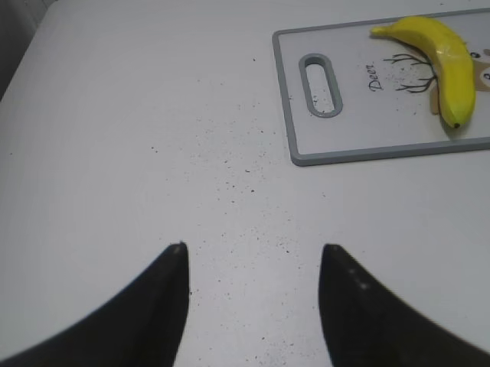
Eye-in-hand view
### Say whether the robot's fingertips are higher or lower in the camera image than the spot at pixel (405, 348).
higher

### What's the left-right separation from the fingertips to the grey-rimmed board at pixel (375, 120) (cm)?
right: 13.8 centimetres

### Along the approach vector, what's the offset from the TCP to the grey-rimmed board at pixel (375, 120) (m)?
0.311 metres

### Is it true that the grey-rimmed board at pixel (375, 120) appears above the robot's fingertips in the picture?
yes

